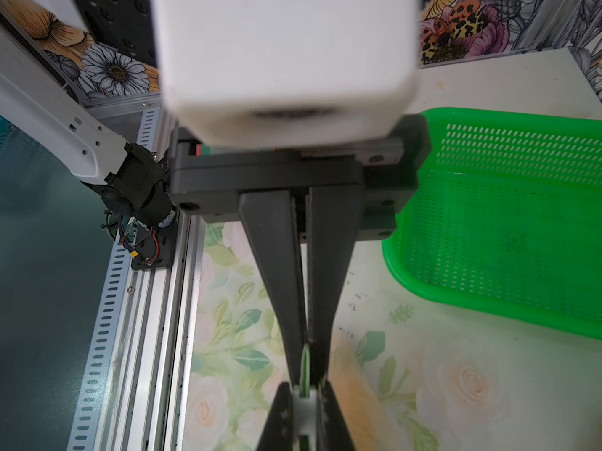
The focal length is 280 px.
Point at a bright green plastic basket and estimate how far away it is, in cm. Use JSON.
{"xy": [556, 222], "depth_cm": 40.5}
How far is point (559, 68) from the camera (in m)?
0.51
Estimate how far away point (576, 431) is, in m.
0.32
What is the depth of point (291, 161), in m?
0.10
